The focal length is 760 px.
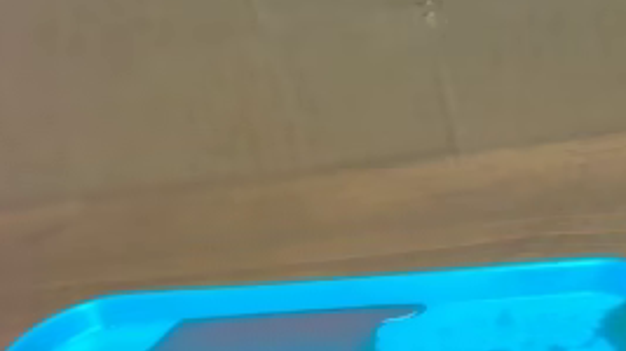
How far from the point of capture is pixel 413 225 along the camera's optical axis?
1.813 feet

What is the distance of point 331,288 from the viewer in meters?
0.482

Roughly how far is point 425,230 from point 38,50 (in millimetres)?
430

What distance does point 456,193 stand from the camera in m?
0.581

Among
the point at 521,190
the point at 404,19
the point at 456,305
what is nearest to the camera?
the point at 456,305

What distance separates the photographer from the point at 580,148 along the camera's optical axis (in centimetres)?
58.3

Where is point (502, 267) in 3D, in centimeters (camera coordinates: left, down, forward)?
(-11.1, 5.4, 43.2)

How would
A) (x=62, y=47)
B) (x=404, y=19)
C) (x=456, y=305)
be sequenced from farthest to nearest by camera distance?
(x=62, y=47) → (x=404, y=19) → (x=456, y=305)

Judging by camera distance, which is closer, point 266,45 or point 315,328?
point 315,328

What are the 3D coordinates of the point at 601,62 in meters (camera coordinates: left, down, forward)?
(-0.229, -0.091, 0.573)

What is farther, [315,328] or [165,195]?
[165,195]

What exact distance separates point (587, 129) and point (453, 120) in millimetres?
114

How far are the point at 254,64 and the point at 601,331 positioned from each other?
1.360 feet

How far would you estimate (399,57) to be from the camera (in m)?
0.637

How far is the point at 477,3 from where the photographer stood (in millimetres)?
593

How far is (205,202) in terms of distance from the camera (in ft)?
2.343

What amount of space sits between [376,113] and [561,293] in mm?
293

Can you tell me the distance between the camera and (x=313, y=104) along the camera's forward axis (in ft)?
2.256

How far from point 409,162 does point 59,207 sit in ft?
1.185

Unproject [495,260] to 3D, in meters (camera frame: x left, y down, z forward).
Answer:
(-0.117, 0.055, 0.473)

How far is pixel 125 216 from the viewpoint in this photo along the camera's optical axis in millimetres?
741

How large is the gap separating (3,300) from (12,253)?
0.093 metres
